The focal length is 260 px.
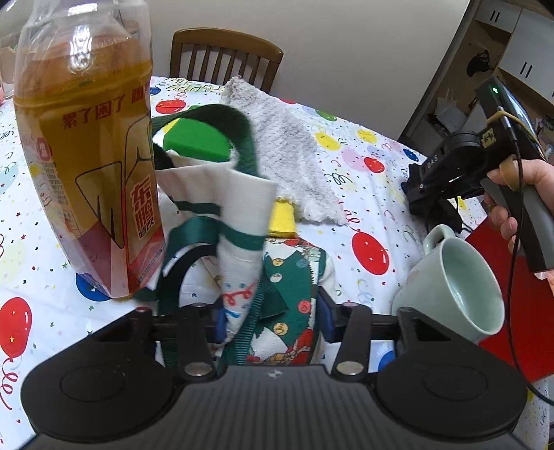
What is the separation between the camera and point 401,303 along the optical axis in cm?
19.4

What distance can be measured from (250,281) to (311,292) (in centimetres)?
5.4

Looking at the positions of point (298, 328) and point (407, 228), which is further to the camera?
point (407, 228)

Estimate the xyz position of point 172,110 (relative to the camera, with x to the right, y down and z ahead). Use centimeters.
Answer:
(-14.5, -17.2, 32.3)

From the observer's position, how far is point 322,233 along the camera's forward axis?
9.71 inches

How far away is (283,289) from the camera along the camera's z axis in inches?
5.84

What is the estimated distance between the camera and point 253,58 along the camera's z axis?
2.847 ft

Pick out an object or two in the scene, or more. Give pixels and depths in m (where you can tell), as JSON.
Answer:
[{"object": "tea bottle", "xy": [90, 166], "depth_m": 0.080}, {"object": "pale green mug", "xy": [454, 294]}]

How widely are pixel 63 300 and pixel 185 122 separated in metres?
0.196

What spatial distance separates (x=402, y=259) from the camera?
25.9 cm

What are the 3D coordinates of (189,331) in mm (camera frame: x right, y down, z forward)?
(-29, 34, 79)

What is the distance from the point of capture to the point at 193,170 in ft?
0.369

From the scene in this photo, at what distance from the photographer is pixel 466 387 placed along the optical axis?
0.041 metres

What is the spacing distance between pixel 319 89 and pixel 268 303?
113.7 centimetres

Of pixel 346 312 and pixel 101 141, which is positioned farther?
pixel 346 312

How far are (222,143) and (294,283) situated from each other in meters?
0.143

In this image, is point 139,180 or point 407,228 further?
point 407,228

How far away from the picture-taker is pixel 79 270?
12.9 cm
